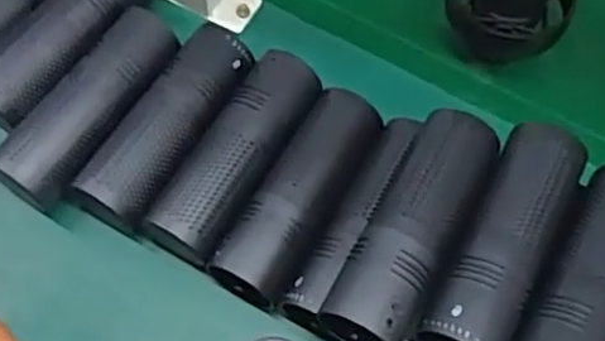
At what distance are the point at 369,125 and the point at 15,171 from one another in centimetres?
25.1

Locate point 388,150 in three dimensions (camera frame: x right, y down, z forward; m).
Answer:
(0.061, -0.014, 0.547)

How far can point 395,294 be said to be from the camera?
1.461 feet

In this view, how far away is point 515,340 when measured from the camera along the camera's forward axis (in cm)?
44.1

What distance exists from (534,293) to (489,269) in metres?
0.03

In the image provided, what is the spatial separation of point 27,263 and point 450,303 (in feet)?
1.04

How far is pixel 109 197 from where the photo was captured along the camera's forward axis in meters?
0.53

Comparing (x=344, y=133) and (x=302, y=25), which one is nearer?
(x=344, y=133)

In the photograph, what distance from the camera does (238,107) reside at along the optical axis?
21.65 inches

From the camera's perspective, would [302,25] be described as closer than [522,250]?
No

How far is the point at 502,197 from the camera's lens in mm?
486

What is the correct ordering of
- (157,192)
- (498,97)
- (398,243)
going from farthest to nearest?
1. (498,97)
2. (157,192)
3. (398,243)

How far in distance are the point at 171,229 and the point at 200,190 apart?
3.5 cm

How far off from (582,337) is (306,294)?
0.17 meters

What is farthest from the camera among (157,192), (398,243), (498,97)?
(498,97)

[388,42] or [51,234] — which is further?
[388,42]

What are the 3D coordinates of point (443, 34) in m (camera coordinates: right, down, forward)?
(0.121, -0.116, 0.662)

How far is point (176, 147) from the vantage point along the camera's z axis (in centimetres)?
55.4

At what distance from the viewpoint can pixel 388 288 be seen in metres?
0.45

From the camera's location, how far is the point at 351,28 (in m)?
0.67

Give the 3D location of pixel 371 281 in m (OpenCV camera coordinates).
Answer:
(0.042, 0.066, 0.452)

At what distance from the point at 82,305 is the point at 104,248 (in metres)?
0.04

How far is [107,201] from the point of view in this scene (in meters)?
0.53
